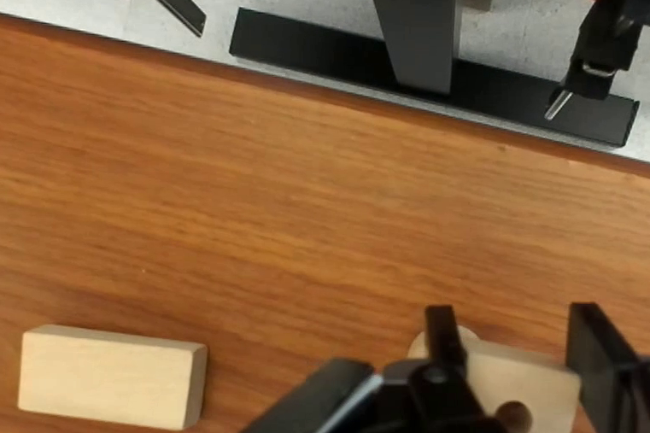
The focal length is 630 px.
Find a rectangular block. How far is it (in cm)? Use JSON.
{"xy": [97, 376], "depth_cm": 21.6}
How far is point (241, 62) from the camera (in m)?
0.934
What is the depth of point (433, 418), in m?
0.109
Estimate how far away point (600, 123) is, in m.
0.913
